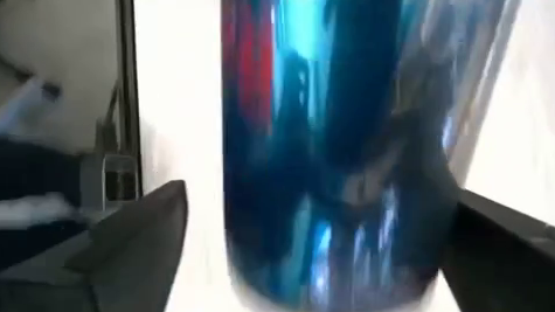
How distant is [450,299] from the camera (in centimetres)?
29.8

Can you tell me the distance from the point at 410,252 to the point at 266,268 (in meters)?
0.030

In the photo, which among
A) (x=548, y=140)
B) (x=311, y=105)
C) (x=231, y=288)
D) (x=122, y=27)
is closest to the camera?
(x=311, y=105)

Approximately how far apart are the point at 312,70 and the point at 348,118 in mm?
11

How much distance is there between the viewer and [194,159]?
36.3 cm

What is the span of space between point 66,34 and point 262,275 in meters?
1.593

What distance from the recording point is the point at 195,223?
0.356 meters

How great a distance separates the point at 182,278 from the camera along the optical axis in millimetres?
354

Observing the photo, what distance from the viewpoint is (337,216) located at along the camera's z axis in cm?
7.4

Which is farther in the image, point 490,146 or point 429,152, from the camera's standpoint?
point 490,146

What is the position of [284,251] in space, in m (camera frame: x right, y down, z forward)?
(0.001, 0.019, 0.078)

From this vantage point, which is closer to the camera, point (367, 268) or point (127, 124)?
point (367, 268)

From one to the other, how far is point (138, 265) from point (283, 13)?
0.182 feet

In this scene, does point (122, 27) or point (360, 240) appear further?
point (122, 27)

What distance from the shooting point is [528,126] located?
29.5 centimetres

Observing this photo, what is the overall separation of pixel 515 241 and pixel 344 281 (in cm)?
3.3

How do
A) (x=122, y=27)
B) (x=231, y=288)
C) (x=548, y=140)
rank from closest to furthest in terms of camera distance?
(x=548, y=140) → (x=231, y=288) → (x=122, y=27)

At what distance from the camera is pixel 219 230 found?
35.0 centimetres

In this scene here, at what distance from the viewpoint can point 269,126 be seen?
2.79 inches

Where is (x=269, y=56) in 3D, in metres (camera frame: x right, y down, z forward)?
(-0.002, -0.018, 0.066)

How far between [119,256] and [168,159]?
313mm

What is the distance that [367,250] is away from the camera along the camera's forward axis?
7.6 cm

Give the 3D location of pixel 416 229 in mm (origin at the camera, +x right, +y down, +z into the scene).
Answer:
(28, 15, 78)
